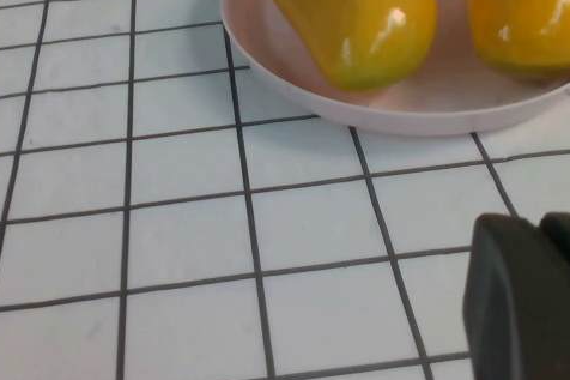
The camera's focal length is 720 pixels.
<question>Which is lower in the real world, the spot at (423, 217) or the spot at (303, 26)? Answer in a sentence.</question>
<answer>The spot at (423, 217) is lower.</answer>
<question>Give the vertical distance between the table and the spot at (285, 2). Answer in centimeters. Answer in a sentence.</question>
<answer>Its height is 3.0 cm.</answer>
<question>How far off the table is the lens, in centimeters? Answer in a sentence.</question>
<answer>The camera is at 21.3 cm.</answer>
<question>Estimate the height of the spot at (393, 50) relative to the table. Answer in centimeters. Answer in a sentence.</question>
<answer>Its height is 3.6 cm.</answer>
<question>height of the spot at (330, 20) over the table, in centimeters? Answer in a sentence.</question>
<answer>Its height is 4.1 cm.</answer>
